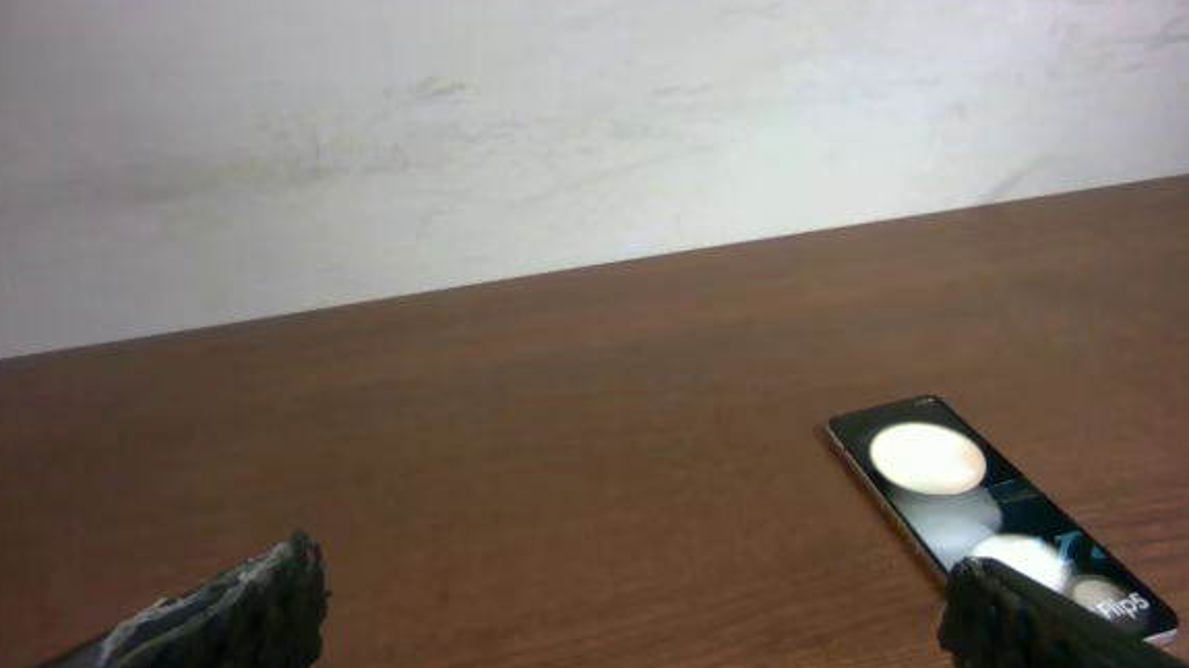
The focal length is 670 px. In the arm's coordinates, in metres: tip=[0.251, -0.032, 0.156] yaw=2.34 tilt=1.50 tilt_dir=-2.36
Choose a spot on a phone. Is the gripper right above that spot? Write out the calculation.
Phone: pixel (970, 507)
Where the gripper would land: below the picture
Offset right in the picture ≈ 0.133 m
Offset up in the picture ≈ 0.172 m
Picture right, in the arm's axes = (cos(yaw), sin(yaw)) = (cos(2.34), sin(2.34)) = (-0.696, 0.718)
Picture up, in the arm's axes = (-sin(yaw), cos(yaw)) = (-0.718, -0.696)
Move = offset right × picture right + offset up × picture up = 0.133 × (-0.696, 0.718) + 0.172 × (-0.718, -0.696) = (-0.216, -0.024) m
Target = tip + move = (0.251, -0.032) + (-0.216, -0.024) = (0.035, -0.056) m
Length of the move = √((-0.216)² + (-0.024)²) = 0.217 m
Lined up (within 0.02 m)? 0.217 ≥ 0.02, so no
